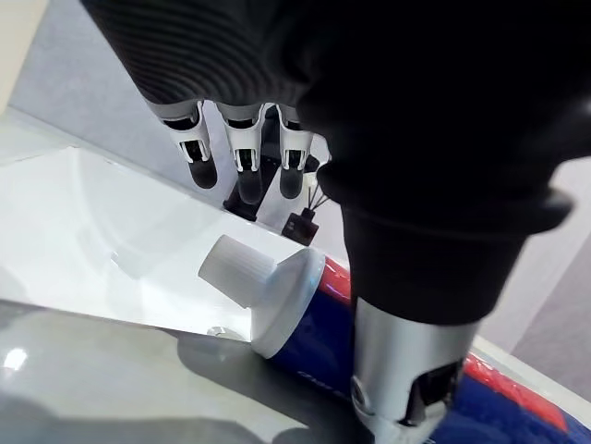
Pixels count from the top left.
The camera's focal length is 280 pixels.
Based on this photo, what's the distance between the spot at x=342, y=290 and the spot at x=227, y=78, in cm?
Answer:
6.7 centimeters or so.
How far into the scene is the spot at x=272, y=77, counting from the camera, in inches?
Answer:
That's 2.4 inches.
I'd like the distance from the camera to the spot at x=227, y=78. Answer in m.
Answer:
Roughly 0.066 meters from the viewpoint.
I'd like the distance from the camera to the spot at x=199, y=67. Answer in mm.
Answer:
Roughly 65 millimeters from the viewpoint.
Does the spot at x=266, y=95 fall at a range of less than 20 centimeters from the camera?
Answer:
Yep.
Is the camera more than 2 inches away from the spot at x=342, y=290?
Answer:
Yep.
